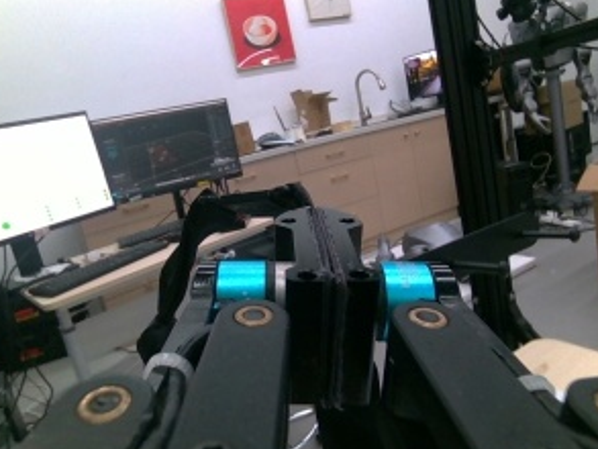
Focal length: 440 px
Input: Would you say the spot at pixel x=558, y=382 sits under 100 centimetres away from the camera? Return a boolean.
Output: true
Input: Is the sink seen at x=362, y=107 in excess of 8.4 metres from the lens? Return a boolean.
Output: false
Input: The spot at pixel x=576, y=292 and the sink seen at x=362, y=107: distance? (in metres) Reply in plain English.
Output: The distance from the spot at pixel x=576, y=292 to the sink seen at x=362, y=107 is 2.044 metres.
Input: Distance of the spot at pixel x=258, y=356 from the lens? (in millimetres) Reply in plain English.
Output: From the lens, the spot at pixel x=258, y=356 is about 63 millimetres away.
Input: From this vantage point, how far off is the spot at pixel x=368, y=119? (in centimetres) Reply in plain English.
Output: From the viewpoint of this photo, the spot at pixel x=368, y=119 is 352.7 centimetres away.
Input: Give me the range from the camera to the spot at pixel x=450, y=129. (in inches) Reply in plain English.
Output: The spot at pixel x=450, y=129 sits 46.9 inches from the camera.
